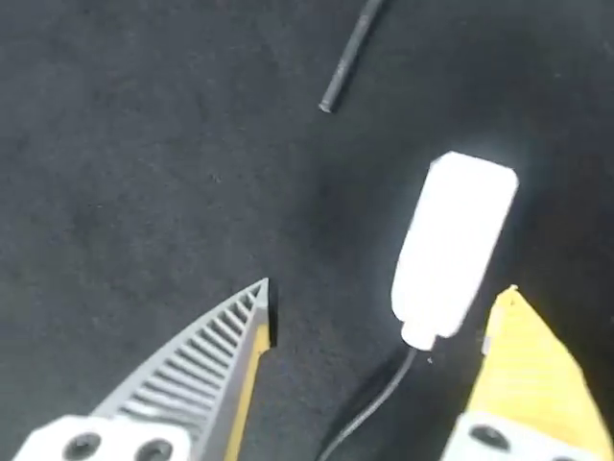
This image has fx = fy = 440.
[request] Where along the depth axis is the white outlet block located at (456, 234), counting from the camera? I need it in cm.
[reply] approximately 11.6 cm
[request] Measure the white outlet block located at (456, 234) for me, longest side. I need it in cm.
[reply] approximately 5.8 cm
